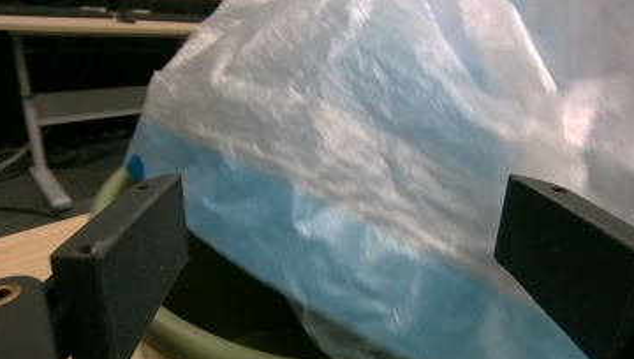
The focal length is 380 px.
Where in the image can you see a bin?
[226, 352]

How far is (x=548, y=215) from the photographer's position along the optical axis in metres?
0.086

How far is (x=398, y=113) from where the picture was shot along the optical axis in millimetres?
140

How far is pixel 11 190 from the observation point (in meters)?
1.723

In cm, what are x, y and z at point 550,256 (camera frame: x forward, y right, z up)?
(8.7, 5.2, -1.7)

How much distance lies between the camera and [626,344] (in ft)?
0.232

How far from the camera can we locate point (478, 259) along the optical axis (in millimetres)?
113

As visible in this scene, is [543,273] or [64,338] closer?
[64,338]

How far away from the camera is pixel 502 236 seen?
104mm

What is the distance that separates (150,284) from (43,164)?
2.108m

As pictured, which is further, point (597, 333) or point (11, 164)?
point (11, 164)

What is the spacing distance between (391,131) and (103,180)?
2.091 m

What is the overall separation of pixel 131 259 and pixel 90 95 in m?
2.135

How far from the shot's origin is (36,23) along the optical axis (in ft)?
4.409

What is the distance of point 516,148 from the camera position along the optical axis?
119mm

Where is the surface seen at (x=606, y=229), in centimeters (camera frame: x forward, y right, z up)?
(7.4, 5.5, -1.0)

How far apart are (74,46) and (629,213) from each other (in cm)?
227.5

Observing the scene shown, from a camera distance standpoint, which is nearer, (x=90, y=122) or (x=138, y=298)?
(x=138, y=298)
